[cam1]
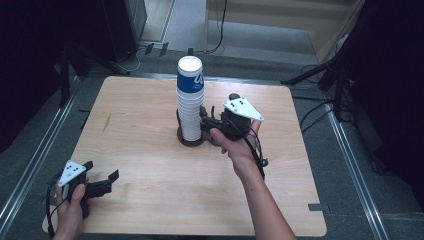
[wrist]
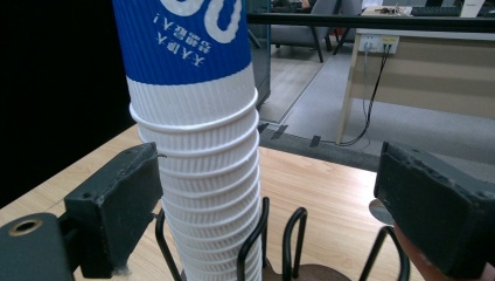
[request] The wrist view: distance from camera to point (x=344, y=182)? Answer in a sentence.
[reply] The depth of point (x=344, y=182) is 41.8 cm.
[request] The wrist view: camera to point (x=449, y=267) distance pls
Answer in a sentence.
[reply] The image puts point (x=449, y=267) at a depth of 6.3 cm.
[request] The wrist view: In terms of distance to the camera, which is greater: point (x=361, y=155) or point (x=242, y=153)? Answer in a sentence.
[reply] Of point (x=361, y=155) and point (x=242, y=153), the more remote from the camera is point (x=361, y=155).
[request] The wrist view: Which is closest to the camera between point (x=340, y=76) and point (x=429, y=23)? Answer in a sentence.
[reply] Between point (x=429, y=23) and point (x=340, y=76), the nearer to the camera turns out to be point (x=429, y=23).
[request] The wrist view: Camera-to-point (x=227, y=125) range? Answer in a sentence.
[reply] The camera is separated from point (x=227, y=125) by 13.9 cm.
